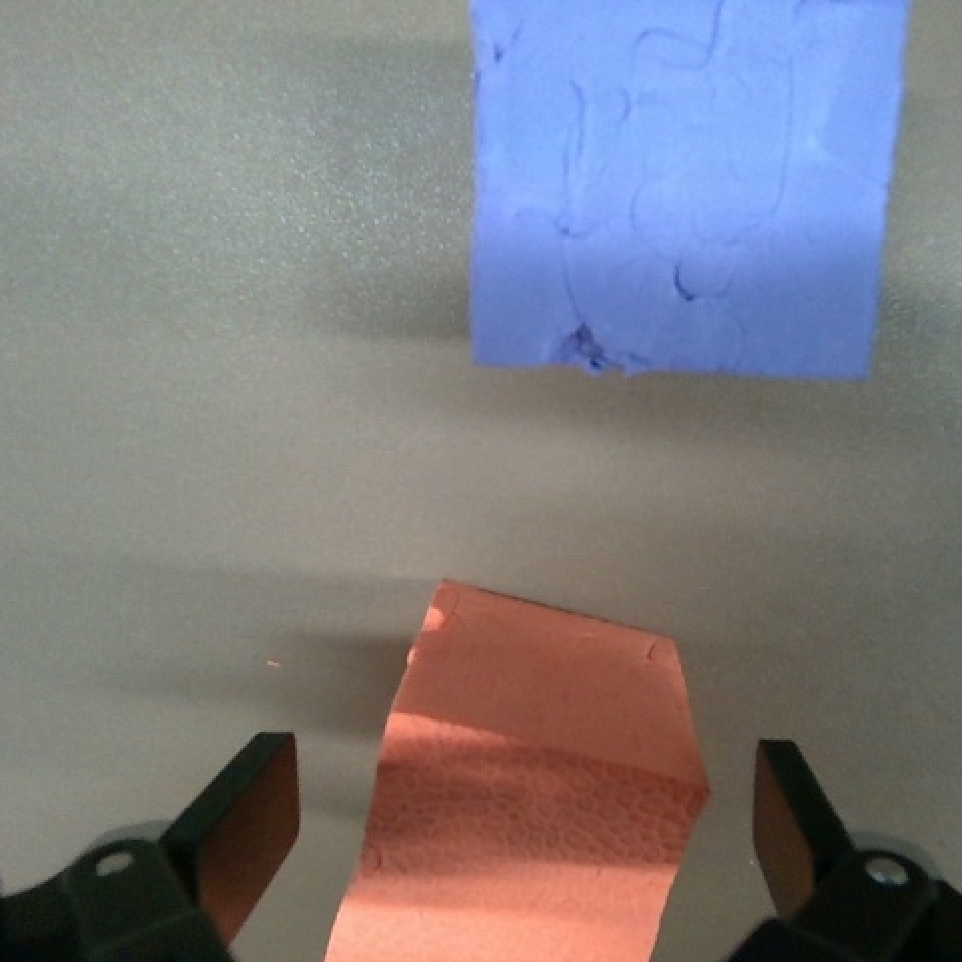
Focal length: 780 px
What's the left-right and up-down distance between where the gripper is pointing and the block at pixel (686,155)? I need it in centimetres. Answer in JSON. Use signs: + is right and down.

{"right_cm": 2.6, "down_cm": -11.4}

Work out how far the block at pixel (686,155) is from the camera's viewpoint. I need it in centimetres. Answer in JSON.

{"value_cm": 11.1}

